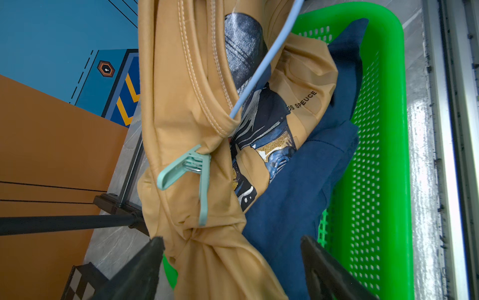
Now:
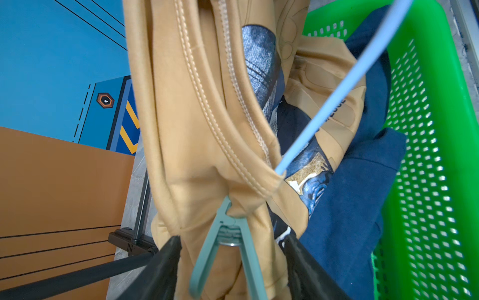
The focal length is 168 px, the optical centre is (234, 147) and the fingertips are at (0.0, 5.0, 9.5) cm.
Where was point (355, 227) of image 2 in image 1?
[304, 192]
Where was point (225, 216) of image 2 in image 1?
[194, 152]
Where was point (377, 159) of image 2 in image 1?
[331, 141]
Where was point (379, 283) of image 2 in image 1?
[326, 244]
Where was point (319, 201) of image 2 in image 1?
[280, 170]
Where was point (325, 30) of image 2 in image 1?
[313, 32]
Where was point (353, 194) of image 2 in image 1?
[308, 167]
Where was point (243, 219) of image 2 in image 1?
[206, 155]
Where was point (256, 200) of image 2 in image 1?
[216, 138]
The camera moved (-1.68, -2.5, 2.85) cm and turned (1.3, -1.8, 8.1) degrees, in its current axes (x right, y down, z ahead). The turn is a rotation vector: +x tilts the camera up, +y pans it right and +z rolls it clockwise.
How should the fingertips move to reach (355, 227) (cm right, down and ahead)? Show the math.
In image 1: (304, 192)
Lens distortion: small
Corrected for the turn = (304, 192) rotated by (-1.3, 1.8, -8.1) degrees = (317, 186)
Disparity in y = 186 − 227 = -41 px
Pixels from centre = 186 − 147 = 39 px
Depth = (focal length × move down − pixels from centre × move ahead) / disparity = (168 × (-2.5) − 39 × 2.85) / (-41) = (-420 − 111.15) / (-41) = -531.15 / (-41) = 13.0 cm
Right of the camera ≈ 9.4 cm
Down from the camera ≈ 5.8 cm
From the fingertips = (right, down, depth) − fingertips = (9.4, 5.8, 13.0) − (0.0, 5.0, 9.5) = (9.4, 0.8, 3.5) cm
Between the fingers? no
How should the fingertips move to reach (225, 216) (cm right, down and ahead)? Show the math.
In image 1: (194, 152)
Lens distortion: small
Corrected for the turn = (194, 152) rotated by (-1.3, 1.8, -8.1) degrees = (201, 161)
Disparity in y = 161 − 216 = -55 px
Pixels from centre = 161 − 147 = 14 px
Depth = (focal length × move down − pixels from centre × move ahead) / disparity = (168 × (-2.5) − 14 × 2.85) / (-55) = (-420 − 39.9) / (-55) = -459.9 / (-55) = 8.4 cm
Right of the camera ≈ -0.4 cm
Down from the camera ≈ 3.2 cm
From the fingertips = (right, down, depth) − fingertips = (-0.4, 3.2, 8.4) − (0.0, 5.0, 9.5) = (-0.4, -1.8, -1.1) cm
Between the fingers? no
